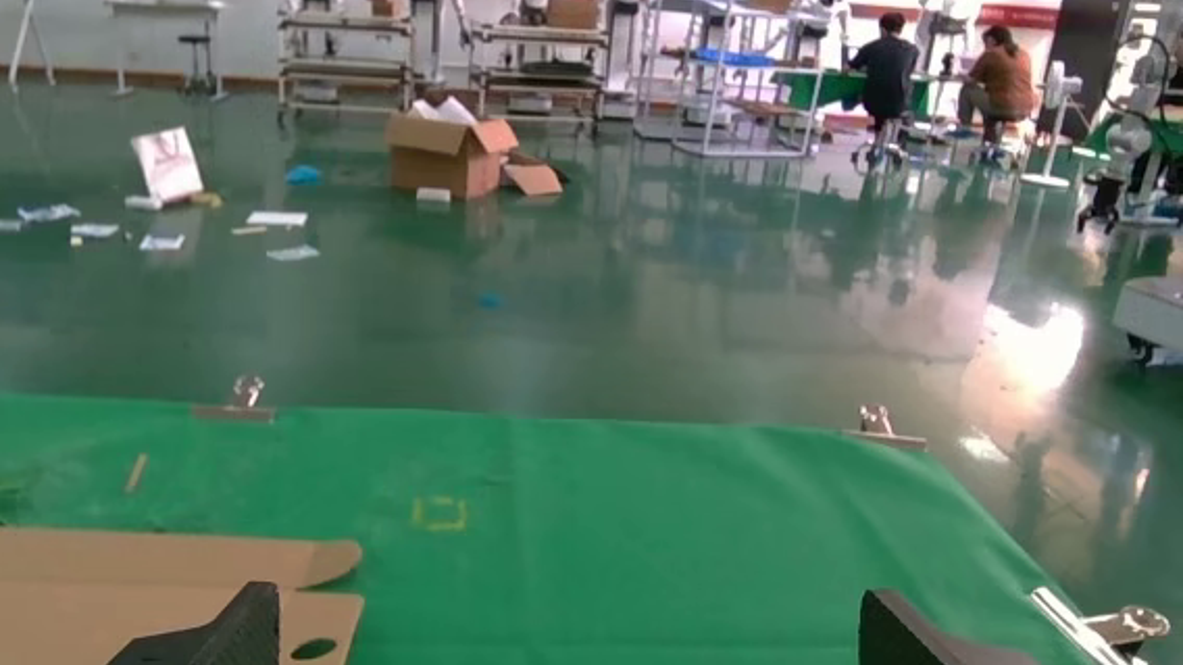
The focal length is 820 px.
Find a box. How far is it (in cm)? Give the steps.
Location: (448, 157)
Edges: (391, 153), (501, 160)
Span in pixels = √((501 - 391)² + (160 - 153)²) = 110 px
Real span ≈ 60.4 cm
Distance from the camera = focal length · real span / span in pixels = 820 · 60.4 / 110 = 450.3 cm
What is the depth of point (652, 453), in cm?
71.4
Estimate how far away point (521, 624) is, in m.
0.506
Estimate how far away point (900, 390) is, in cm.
272.6
